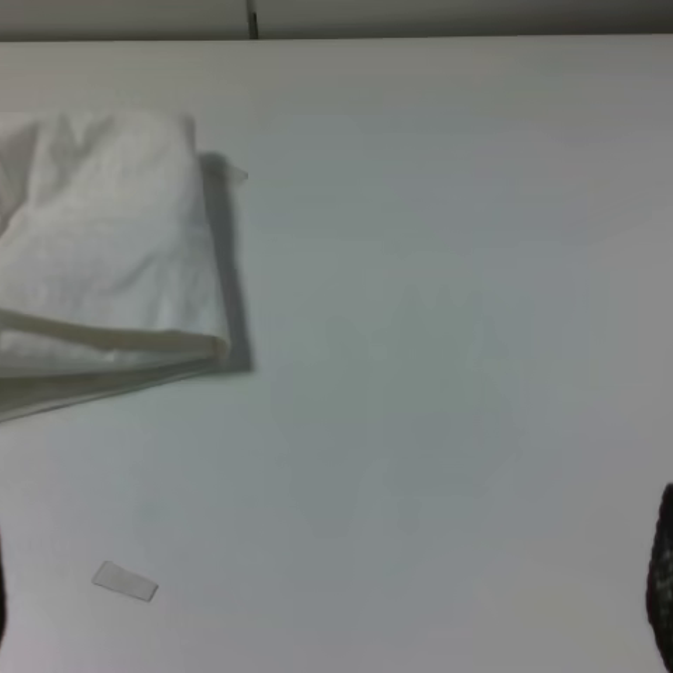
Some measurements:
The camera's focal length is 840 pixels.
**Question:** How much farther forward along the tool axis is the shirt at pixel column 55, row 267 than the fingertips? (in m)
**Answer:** about 0.34m

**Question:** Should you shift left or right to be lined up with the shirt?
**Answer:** left

